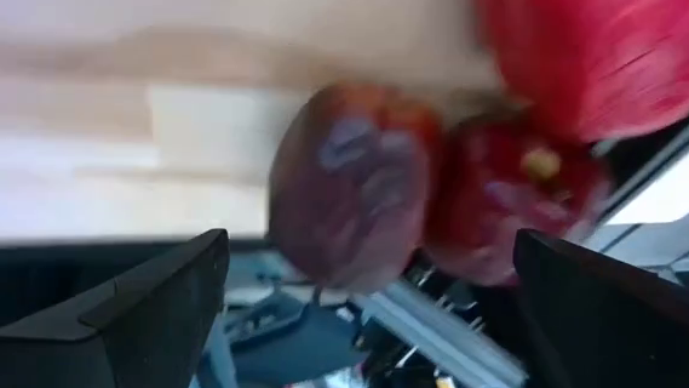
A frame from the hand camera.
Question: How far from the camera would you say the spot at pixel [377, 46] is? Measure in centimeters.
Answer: 14.8

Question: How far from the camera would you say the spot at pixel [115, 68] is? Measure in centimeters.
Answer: 13.8

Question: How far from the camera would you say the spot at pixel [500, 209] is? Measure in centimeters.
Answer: 14.9

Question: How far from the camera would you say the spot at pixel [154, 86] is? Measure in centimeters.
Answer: 14.7

